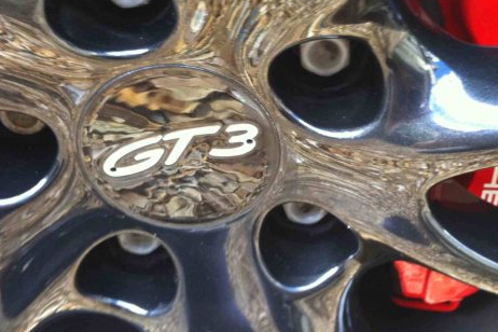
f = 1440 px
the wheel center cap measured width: 0.075 meters
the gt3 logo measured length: 0.061 meters
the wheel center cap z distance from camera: 0.548 meters
